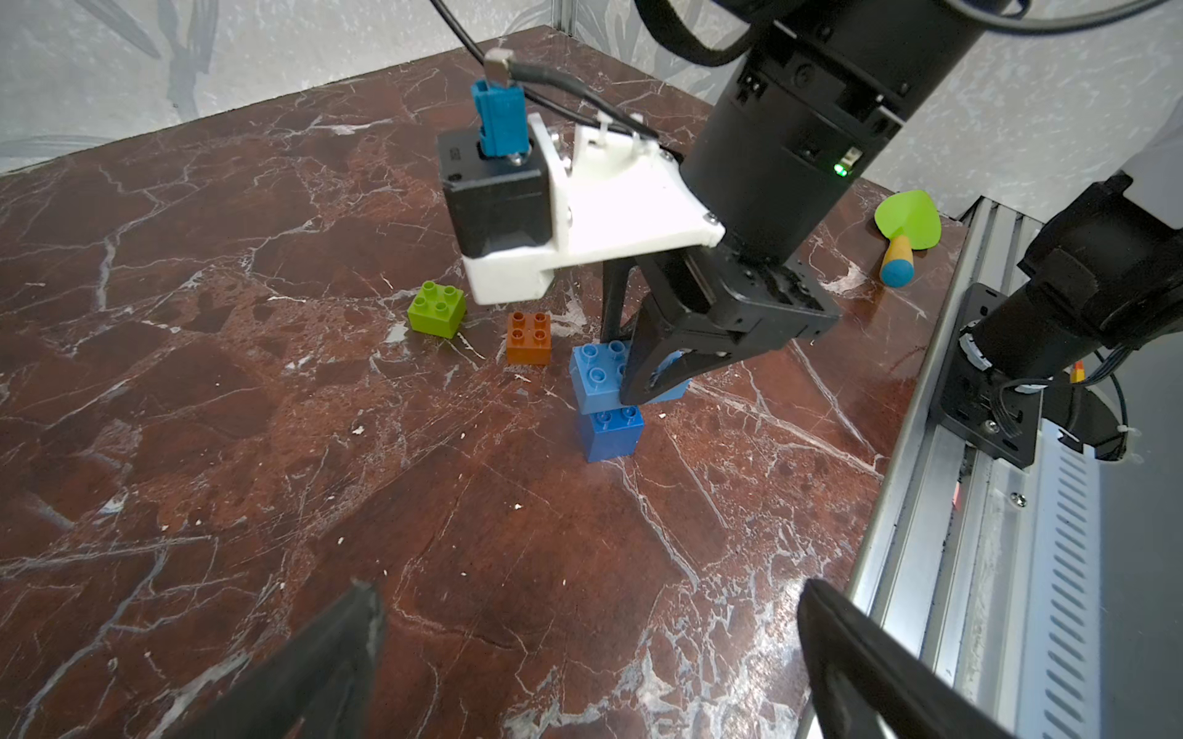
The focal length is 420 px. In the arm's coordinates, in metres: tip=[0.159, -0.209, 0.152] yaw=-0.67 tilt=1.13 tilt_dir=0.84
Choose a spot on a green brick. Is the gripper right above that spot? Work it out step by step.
Green brick: at (437, 309)
Where the gripper would land: (552, 659)
Gap right in the picture ~ -0.095 m
Gap up in the picture ~ 0.198 m
Picture right, in the arm's axes = (cos(yaw), sin(yaw)) = (cos(-0.67), sin(-0.67)) = (0.784, -0.621)
Picture up, in the arm's axes = (-sin(yaw), cos(yaw)) = (0.621, 0.784)
Move = gap right * picture right + gap up * picture up = -0.095 * (0.784, -0.621) + 0.198 * (0.621, 0.784) = (0.048, 0.214) m
New position = tip + move = (0.159, -0.209) + (0.048, 0.214) = (0.207, 0.005) m
Distance to move = sqrt(0.048**2 + 0.214**2) = 0.219 m
Lined up (within 0.02 m)? 0.219 >= 0.02, so no
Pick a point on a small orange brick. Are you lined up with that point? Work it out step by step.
Small orange brick: at (527, 334)
Where the gripper would land: (552, 659)
Gap right in the picture ~ -0.030 m
Gap up in the picture ~ 0.186 m
Picture right, in the arm's axes = (cos(yaw), sin(yaw)) = (cos(-0.67), sin(-0.67)) = (0.784, -0.621)
Picture up, in the arm's axes = (-sin(yaw), cos(yaw)) = (0.621, 0.784)
Move = gap right * picture right + gap up * picture up = -0.030 * (0.784, -0.621) + 0.186 * (0.621, 0.784) = (0.092, 0.164) m
New position = tip + move = (0.159, -0.209) + (0.092, 0.164) = (0.251, -0.045) m
Distance to move = sqrt(0.092**2 + 0.164**2) = 0.188 m
Lined up (within 0.02 m)? 0.188 >= 0.02, so no
